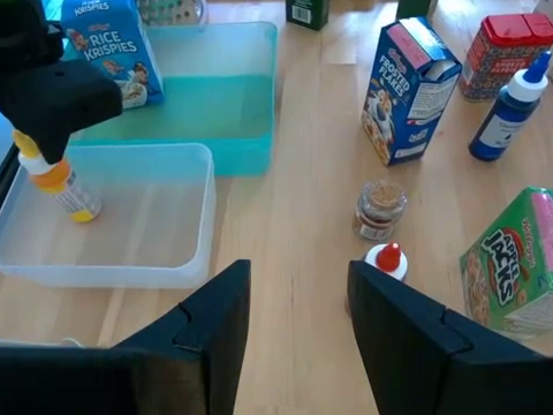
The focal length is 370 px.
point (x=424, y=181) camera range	39.7 cm
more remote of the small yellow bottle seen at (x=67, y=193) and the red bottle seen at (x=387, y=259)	the small yellow bottle
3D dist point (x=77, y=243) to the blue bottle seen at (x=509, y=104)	43.8 cm
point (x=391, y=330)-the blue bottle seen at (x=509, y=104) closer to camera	point (x=391, y=330)
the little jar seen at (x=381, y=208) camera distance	32.0 cm
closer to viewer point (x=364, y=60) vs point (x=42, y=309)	point (x=42, y=309)
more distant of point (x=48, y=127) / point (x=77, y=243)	point (x=77, y=243)
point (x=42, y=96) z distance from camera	22.4 cm
